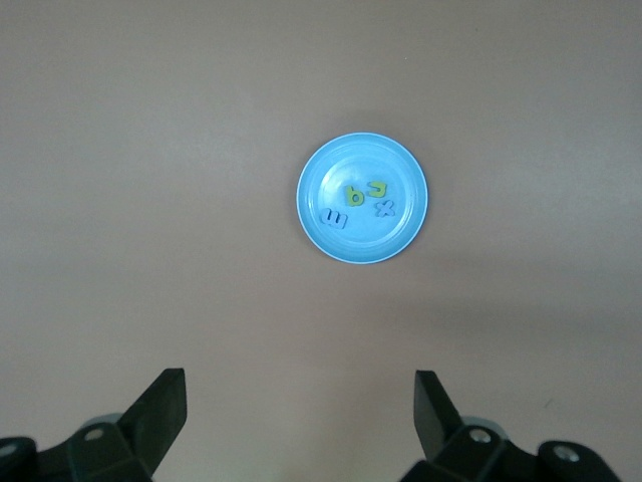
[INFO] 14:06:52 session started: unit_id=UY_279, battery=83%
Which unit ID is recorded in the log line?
UY_279
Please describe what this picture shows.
The picture shows a blue plate with several small letter-shaped pieces on it, resting on a plain greyish surface, with two dark gripper fingers visible at the lower edge.
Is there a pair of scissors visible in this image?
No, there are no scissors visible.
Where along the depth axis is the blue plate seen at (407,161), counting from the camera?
0.59 m
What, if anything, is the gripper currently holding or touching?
Nothing.
